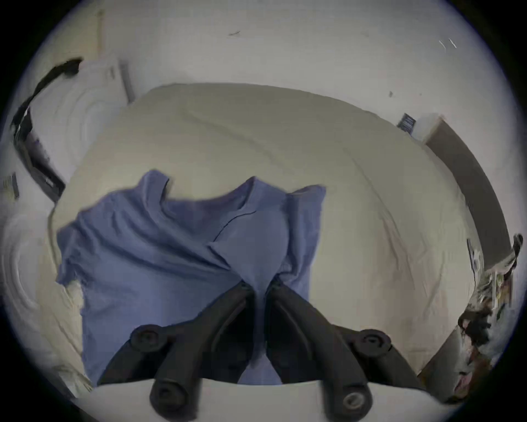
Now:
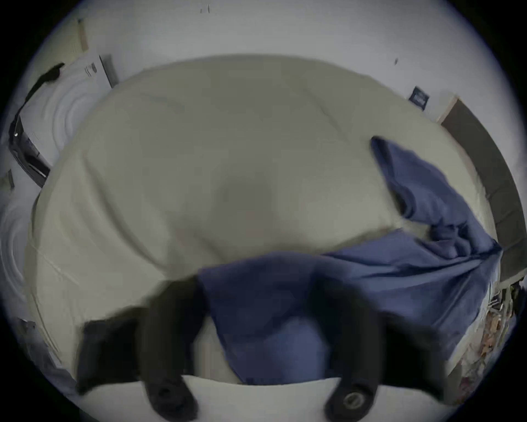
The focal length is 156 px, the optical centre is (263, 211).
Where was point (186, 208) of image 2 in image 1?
[317, 235]
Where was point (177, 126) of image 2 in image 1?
[274, 169]
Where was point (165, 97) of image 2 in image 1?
[229, 127]
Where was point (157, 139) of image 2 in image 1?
[263, 178]
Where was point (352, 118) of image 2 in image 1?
[372, 165]
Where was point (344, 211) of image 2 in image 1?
[379, 230]
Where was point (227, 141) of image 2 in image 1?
[320, 189]
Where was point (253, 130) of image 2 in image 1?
[330, 182]
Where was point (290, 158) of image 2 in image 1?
[354, 202]
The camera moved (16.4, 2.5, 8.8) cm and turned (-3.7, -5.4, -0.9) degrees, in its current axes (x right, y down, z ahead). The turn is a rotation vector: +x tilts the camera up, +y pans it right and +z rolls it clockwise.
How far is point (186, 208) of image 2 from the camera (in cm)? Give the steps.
Match in image 1: (317, 235)
Lens distortion: too large to triangulate
Depth by eye ~ 12.3 cm
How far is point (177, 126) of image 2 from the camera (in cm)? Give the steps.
Match in image 1: (274, 169)
Lens distortion: too large to triangulate
Depth by eye ~ 17.3 cm
